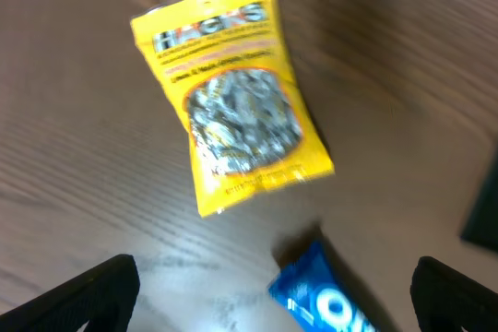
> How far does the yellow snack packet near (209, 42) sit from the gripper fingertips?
18.6 centimeters.
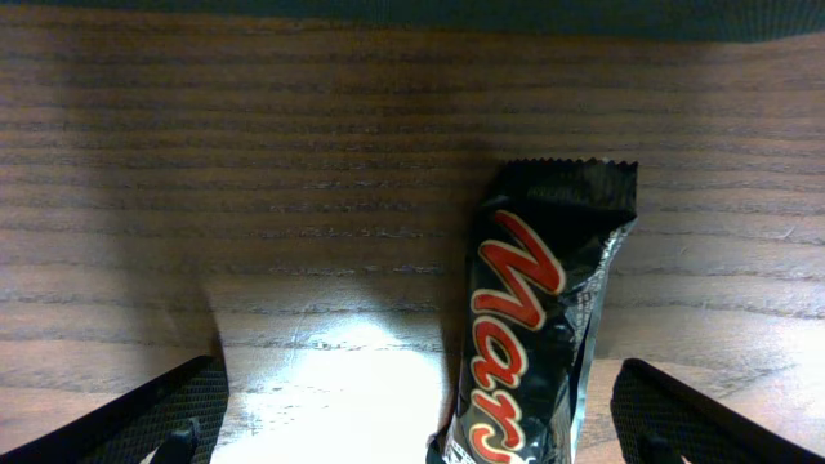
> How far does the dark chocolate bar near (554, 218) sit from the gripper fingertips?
5.0 centimeters.
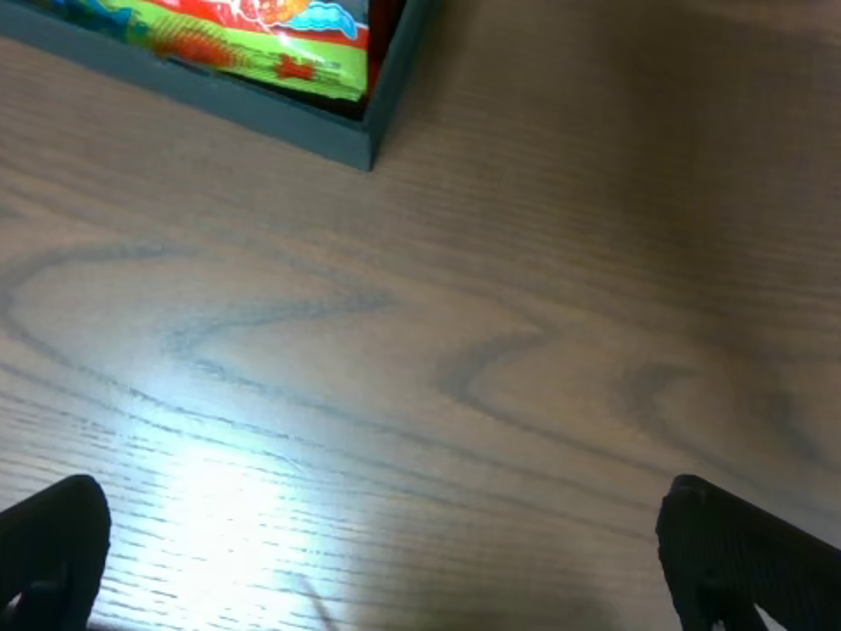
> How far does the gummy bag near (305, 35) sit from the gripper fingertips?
17.6 centimeters.
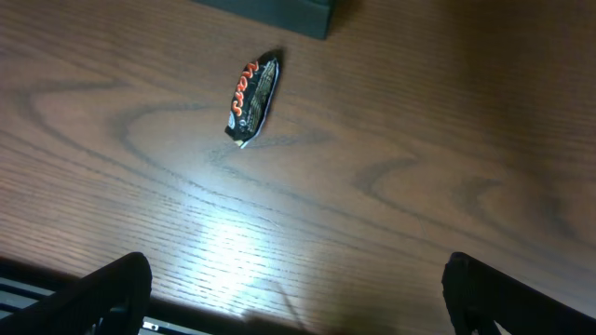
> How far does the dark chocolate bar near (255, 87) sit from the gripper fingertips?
18.5 centimeters.
